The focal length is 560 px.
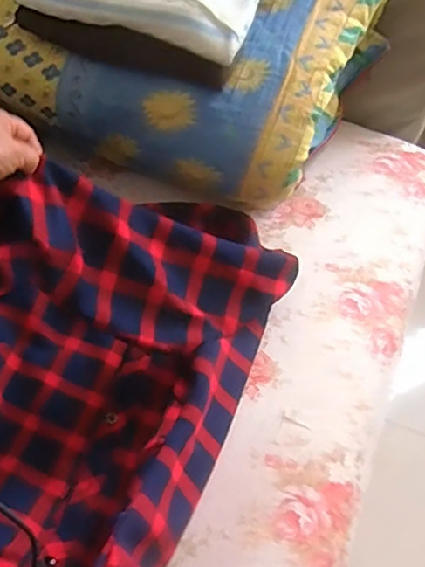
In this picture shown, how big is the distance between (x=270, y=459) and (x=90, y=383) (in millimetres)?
235

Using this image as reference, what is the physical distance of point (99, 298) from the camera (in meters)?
0.592

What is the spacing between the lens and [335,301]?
30.94 inches

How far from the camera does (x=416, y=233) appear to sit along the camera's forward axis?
901 mm

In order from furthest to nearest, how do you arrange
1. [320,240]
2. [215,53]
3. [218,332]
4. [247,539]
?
1. [320,240]
2. [215,53]
3. [218,332]
4. [247,539]

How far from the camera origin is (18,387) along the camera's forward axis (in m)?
0.682

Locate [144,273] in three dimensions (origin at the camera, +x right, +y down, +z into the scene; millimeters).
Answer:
(-77, -11, 624)

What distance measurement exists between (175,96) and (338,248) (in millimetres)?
320

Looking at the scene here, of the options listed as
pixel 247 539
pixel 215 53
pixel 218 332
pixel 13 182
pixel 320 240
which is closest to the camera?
pixel 13 182

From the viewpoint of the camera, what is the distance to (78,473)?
2.039 ft

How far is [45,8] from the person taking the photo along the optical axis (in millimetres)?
736

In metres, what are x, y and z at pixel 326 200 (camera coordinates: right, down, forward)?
(0.183, -0.133, 0.921)

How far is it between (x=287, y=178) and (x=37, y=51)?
1.301 ft

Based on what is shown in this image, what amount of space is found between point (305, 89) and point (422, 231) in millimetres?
307

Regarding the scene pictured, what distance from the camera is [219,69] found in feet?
2.490

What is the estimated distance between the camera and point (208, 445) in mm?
627

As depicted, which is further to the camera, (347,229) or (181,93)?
(347,229)

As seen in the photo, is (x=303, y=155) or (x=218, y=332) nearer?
(x=218, y=332)

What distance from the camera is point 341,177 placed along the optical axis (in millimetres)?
959

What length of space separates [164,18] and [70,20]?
135mm

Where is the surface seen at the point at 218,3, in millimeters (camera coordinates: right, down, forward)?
(7, -358, 730)

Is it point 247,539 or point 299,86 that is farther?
point 299,86

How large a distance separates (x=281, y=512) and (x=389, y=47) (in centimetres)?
81.0
